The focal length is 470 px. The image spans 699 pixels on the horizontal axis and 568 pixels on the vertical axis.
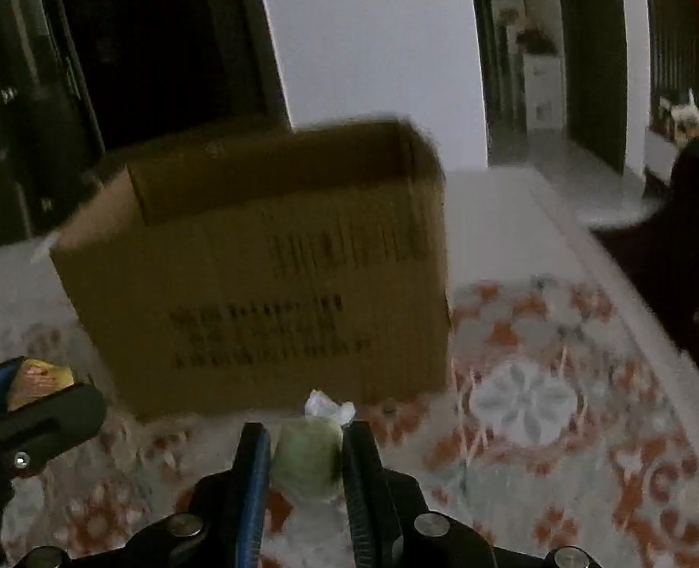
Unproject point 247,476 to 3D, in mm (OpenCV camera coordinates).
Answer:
(-21, 40, 90)

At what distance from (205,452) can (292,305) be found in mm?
120

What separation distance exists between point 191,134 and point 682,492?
768 millimetres

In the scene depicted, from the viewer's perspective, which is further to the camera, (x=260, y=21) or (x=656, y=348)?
(x=260, y=21)

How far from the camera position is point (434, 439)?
27.2 cm

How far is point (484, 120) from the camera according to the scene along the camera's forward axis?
133.6 cm

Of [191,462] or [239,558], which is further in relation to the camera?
[191,462]

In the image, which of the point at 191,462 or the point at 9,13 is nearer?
the point at 191,462

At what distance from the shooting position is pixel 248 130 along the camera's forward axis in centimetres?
69.3

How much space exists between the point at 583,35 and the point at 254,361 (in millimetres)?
3200

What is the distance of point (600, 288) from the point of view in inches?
14.62

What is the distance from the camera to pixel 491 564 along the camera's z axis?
6.5 cm

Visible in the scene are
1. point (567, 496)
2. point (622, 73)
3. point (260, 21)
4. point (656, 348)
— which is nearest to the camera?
point (567, 496)

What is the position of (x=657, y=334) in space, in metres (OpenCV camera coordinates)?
(0.244, 0.036, 0.310)

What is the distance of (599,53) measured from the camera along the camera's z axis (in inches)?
91.95

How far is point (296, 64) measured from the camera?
1.251 m

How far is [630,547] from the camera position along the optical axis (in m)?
0.184

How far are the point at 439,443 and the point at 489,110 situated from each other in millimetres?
3726

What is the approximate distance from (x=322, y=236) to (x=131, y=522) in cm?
20.6

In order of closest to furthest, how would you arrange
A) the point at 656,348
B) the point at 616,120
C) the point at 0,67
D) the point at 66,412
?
the point at 66,412 < the point at 656,348 < the point at 0,67 < the point at 616,120

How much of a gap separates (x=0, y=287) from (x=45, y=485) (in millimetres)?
472

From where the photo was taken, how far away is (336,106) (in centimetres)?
132.3

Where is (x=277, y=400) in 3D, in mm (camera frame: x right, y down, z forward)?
(-47, 77, 301)
